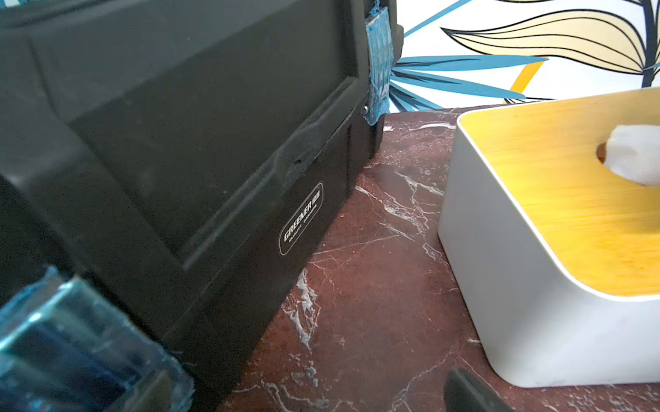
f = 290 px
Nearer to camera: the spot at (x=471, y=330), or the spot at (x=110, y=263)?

The spot at (x=110, y=263)

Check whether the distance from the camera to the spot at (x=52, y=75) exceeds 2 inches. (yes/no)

Yes

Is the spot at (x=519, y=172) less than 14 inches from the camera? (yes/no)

Yes

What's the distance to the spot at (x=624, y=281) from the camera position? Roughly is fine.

About 4 inches

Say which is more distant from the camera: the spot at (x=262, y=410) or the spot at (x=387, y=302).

The spot at (x=387, y=302)

